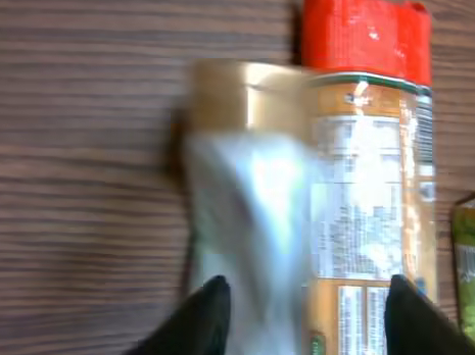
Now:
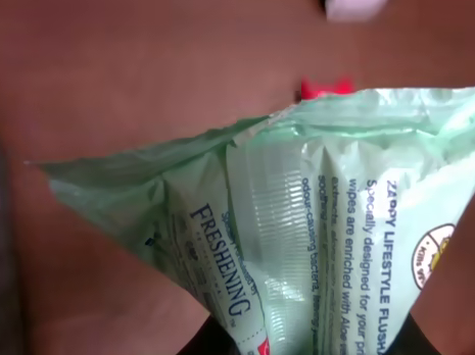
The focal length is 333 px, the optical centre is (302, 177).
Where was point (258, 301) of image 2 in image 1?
moved
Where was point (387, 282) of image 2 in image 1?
moved
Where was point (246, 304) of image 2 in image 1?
moved
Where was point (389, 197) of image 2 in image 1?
moved
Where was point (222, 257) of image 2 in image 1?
moved
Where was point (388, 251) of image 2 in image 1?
moved
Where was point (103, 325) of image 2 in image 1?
out of view
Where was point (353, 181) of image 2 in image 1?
moved
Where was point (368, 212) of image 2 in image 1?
moved
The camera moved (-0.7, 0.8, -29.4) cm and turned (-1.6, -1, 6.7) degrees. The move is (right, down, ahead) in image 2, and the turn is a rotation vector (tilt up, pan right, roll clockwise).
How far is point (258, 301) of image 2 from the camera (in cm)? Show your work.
In image 1: it moved, so can't triangulate
Depth by eye: about 6.3 cm
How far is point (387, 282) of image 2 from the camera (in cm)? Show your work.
In image 1: it moved, so can't triangulate
Depth by eye: about 5.9 cm
